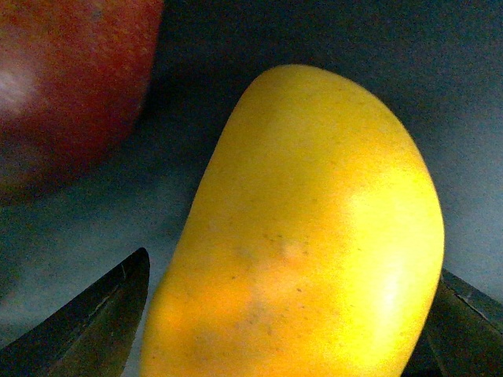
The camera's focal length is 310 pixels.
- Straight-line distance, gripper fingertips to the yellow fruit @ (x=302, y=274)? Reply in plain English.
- Something like 1.6 inches.
